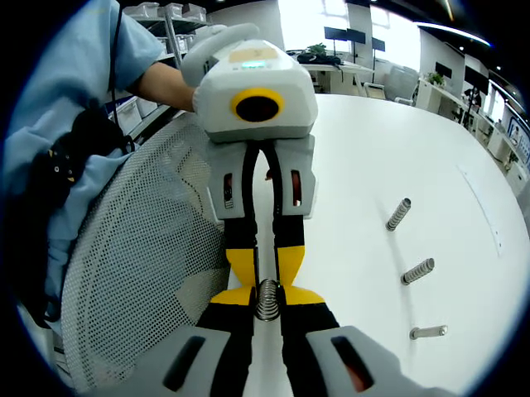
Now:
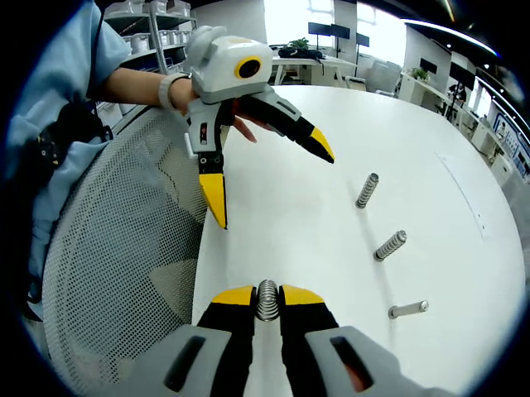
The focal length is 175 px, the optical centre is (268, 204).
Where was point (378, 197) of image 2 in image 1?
[407, 219]
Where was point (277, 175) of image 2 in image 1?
hidden
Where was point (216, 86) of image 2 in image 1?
moved
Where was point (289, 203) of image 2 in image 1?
[322, 224]
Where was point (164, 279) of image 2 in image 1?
[190, 297]
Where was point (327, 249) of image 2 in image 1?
[358, 272]
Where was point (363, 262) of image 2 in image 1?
[389, 286]
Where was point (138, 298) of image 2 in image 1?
[164, 316]
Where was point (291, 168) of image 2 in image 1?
[323, 186]
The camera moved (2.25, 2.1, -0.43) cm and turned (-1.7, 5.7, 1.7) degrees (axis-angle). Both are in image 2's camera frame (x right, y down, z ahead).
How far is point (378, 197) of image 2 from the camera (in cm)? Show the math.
In image 1: (407, 219)
Lens distortion: too large to triangulate
Depth by eye ≈ 24.1 cm
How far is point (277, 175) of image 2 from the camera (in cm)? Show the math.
In image 1: hidden, so can't triangulate
Depth by eye ≈ 28.2 cm
